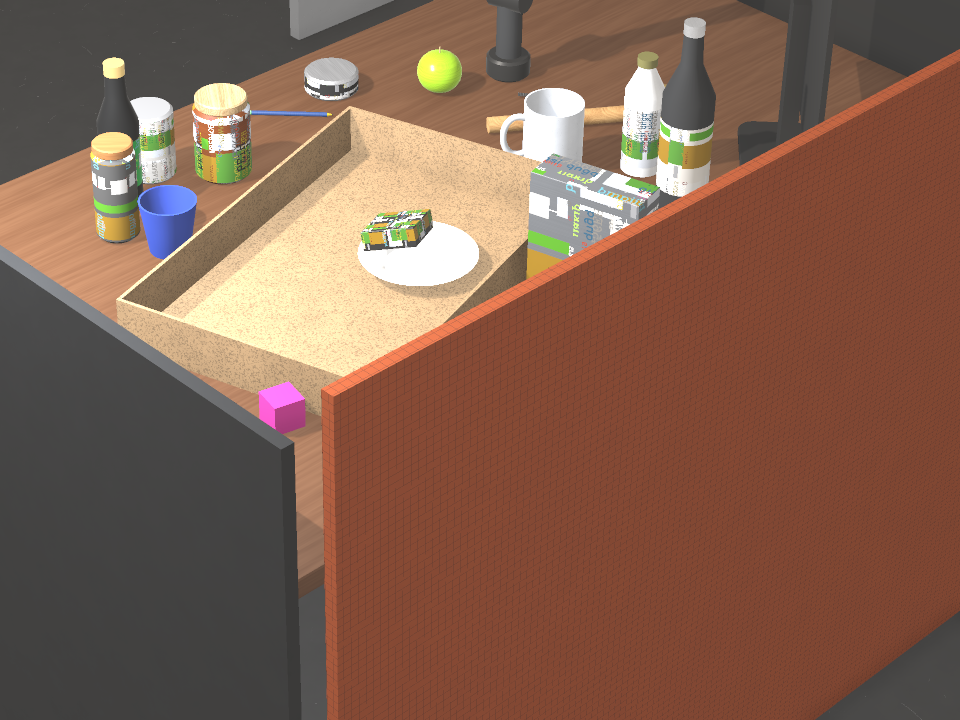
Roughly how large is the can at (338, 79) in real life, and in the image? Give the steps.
Real size ≈ 8.4 cm
Edge pixels: (304, 79), (358, 79)
Size in pixels = 358 − 304 = 54 px
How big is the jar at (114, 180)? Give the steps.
Real size ≈ 16.1 cm
Edge pixels: (111, 132), (119, 243)
Size in pixels = √((119 − 111)² + (243 − 132)²) = 111 px
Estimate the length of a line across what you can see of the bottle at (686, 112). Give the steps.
Real size ≈ 7.3 cm
Edge pixels: (661, 111), (713, 115)
Size in pixels = √((713 − 661)² + (115 − 111)²) = 52 px
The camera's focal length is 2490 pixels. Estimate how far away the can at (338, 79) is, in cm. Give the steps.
Distance = focal length × real size / size in pixels = 2490 × 8.4 / 54 = 387.3 cm
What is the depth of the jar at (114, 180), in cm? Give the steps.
Distance = focal length × real size / size in pixels = 2490 × 16.1 / 111 = 361.2 cm
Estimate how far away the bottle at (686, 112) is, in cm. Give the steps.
Distance = focal length × real size / size in pixels = 2490 × 7.3 / 52 = 349.6 cm
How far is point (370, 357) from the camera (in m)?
3.306
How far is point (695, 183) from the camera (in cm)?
357.8
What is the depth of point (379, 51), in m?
4.010
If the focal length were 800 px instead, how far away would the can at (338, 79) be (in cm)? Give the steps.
Distance = focal length × real size / size in pixels = 800 × 8.4 / 54 = 124.4 cm
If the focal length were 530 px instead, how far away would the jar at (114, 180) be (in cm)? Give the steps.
Distance = focal length × real size / size in pixels = 530 × 16.1 / 111 = 76.9 cm
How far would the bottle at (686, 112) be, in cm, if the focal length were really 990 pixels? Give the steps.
Distance = focal length × real size / size in pixels = 990 × 7.3 / 52 = 139.0 cm
